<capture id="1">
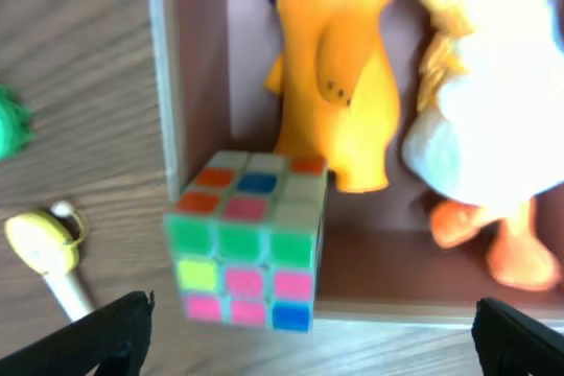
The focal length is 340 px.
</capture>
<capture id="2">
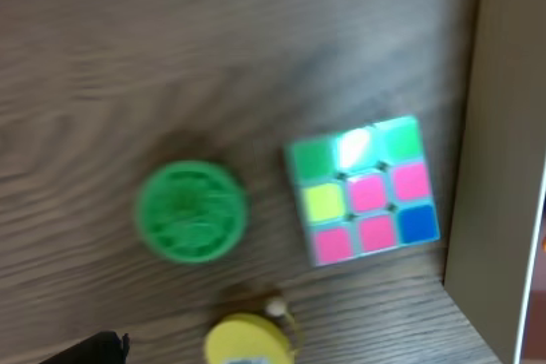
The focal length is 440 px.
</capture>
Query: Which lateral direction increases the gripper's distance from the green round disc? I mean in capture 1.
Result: right
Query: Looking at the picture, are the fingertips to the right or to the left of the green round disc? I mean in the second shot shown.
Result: right
